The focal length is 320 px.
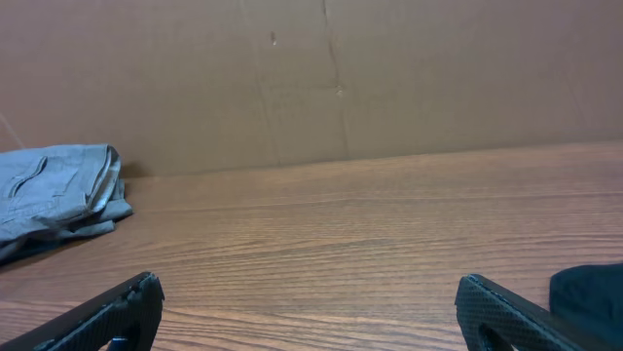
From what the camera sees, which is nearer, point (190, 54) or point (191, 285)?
point (191, 285)

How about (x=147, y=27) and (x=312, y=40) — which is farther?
(x=147, y=27)

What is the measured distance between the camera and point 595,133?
54.0 centimetres

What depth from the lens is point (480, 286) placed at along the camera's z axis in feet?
0.273

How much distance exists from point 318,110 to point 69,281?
1.580 feet

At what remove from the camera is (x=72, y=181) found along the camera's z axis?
1.857 ft

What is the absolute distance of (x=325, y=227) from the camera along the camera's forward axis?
0.446m

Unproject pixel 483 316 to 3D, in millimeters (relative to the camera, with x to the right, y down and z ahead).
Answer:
(45, 37, 81)

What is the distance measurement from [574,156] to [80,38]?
92.8cm

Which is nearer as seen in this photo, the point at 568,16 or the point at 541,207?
the point at 541,207

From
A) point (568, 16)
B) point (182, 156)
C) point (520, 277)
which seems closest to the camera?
point (520, 277)

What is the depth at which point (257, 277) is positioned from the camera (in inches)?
14.89

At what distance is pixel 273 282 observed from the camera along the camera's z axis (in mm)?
367

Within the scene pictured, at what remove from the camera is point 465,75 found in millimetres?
540

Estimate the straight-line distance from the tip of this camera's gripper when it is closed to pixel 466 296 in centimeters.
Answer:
4.6

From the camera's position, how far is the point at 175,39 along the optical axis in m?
0.599

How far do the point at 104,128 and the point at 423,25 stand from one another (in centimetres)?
70.8

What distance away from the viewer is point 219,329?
31.9 cm

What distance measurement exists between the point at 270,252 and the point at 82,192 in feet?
1.179

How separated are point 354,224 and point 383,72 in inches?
11.34

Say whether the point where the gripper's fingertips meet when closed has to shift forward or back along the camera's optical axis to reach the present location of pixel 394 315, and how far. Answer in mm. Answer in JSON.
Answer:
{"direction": "forward", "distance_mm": 202}

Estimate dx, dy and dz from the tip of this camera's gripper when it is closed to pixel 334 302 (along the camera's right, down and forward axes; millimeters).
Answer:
(27, 97, 229)

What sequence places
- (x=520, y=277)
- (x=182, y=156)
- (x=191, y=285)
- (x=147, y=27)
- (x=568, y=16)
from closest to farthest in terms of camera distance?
(x=520, y=277) < (x=191, y=285) < (x=568, y=16) < (x=147, y=27) < (x=182, y=156)

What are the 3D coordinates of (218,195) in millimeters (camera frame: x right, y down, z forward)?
(-172, 41, 605)

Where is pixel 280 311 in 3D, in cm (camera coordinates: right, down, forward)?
(-2.9, 14.2, 32.6)

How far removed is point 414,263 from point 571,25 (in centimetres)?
45.3

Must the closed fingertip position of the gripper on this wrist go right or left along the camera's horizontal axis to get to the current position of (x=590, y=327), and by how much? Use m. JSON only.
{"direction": "right", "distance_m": 0.218}
